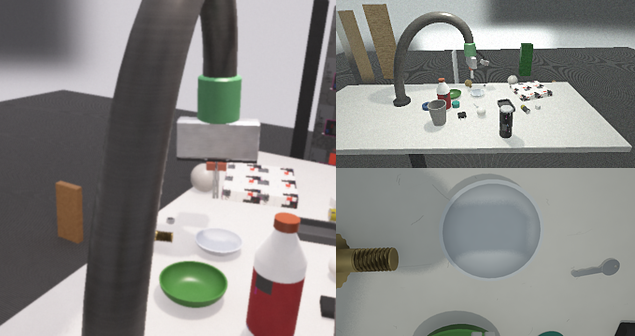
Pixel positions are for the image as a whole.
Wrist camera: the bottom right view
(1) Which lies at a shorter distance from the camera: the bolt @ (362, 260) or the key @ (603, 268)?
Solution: bolt
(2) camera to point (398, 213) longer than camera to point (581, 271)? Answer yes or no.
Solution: No.
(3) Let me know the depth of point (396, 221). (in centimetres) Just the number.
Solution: 17.9
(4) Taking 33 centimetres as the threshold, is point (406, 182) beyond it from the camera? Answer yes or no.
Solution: No.
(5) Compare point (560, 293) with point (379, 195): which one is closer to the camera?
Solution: point (379, 195)
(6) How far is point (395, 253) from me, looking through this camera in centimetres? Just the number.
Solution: 16.8
